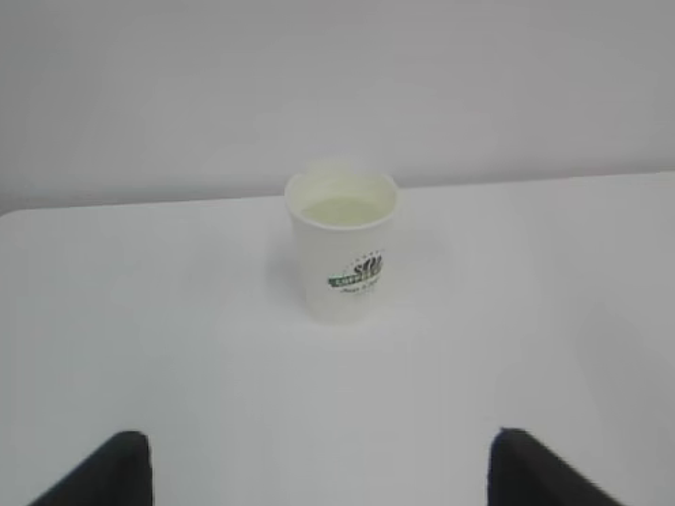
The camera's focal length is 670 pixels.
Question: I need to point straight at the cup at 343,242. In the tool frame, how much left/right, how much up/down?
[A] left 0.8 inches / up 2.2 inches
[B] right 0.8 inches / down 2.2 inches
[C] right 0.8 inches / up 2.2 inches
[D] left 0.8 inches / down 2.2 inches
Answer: [B]

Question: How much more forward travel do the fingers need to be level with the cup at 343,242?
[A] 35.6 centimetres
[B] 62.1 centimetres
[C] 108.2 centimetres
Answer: [A]

